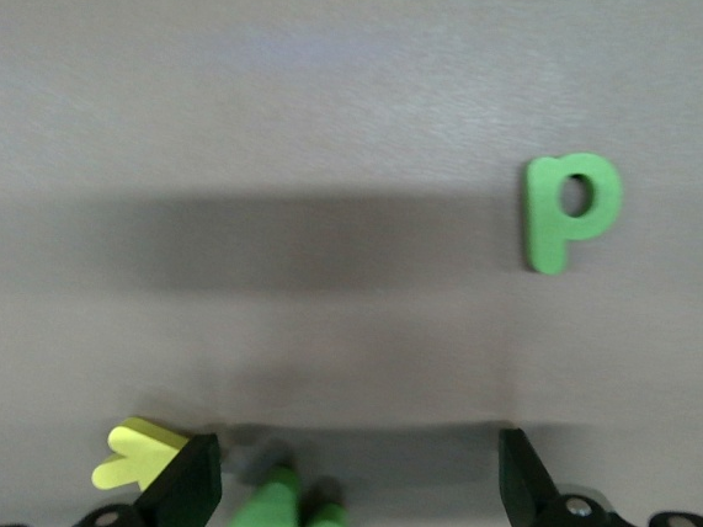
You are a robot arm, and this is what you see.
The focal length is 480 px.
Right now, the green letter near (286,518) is 34 millimeters from the gripper tips.
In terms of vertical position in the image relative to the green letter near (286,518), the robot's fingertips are further up.
